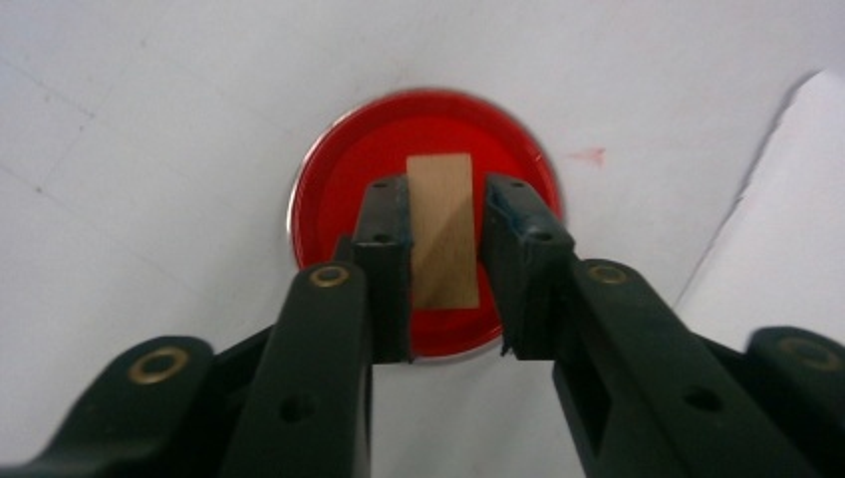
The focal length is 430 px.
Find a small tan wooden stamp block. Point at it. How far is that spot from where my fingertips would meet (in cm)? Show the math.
Where the fingertips would meet: pixel (441, 220), depth ~ 10.8 cm
Small tan wooden stamp block: pixel (441, 230), depth ~ 9.4 cm
Forward = object depth - fingertip depth = 9.4 - 10.8 = -1.4 cm
Right of the fingertips ~ -0.1 cm
Down from the fingertips ~ 0.3 cm
Total distance = sqrt(forward**2 + right**2 + down**2) = sqrt((-1.4)**2 + (-0.1)**2 + 0.3**2) = 1.4 cm
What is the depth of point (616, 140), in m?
0.136
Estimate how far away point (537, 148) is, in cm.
12.1
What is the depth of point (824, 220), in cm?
13.0
